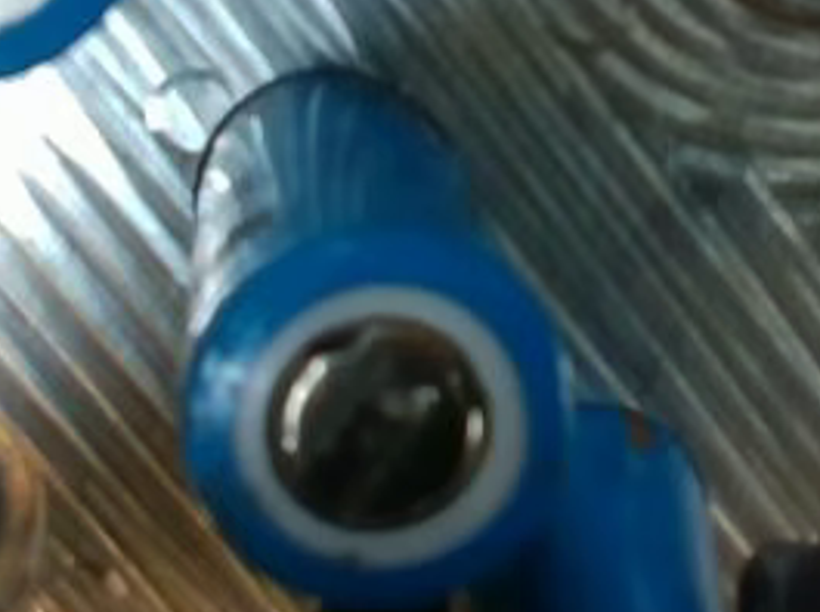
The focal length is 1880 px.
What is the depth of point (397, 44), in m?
0.130
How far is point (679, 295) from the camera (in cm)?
13.6
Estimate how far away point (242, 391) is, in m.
0.086
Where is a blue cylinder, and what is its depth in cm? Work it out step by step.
Location: (379, 369)
Edge pixels: (192, 330), (559, 350)
Apparent span = √((559 − 192)² + (350 − 330)²) = 368 px
True span ≈ 1.7 cm
Distance from the camera = focal length × true span ÷ apparent span = 1880 × 1.7 ÷ 368 = 8.7 cm
